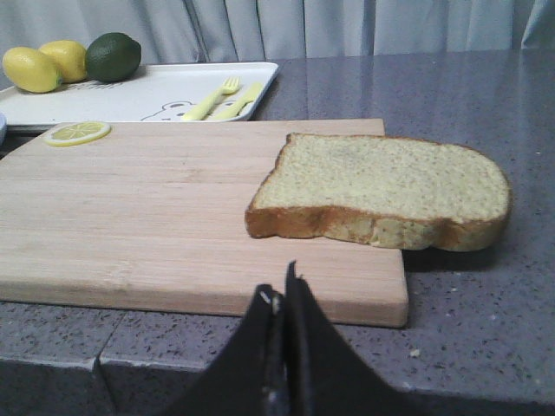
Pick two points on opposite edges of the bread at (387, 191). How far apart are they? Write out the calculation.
Real size ≈ 13.9 cm
Endpoints: (263, 182), (510, 201)
Size in pixels = √((510 - 263)² + (201 - 182)²) = 248 px
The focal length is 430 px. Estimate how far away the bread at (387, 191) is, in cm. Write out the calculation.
Distance from the camera = focal length × real size / size in pixels = 430 × 13.9 / 248 = 24.1 cm
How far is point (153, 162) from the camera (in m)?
0.34
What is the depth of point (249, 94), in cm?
53.7
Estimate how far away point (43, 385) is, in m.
0.20
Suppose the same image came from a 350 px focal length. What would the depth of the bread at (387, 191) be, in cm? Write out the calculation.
Distance from the camera = focal length × real size / size in pixels = 350 × 13.9 / 248 = 19.6 cm
